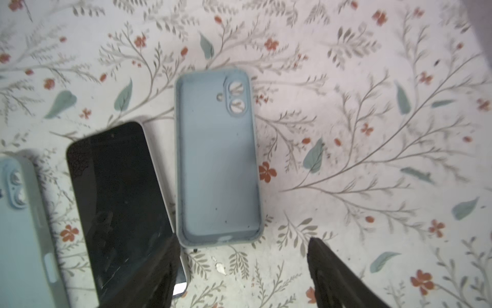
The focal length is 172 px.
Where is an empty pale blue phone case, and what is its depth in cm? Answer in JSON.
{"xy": [217, 160], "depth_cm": 16.4}
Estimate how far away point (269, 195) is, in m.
0.16
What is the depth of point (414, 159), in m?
0.17
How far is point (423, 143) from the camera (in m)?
0.17
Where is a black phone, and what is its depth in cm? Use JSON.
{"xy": [120, 203], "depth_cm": 14.9}
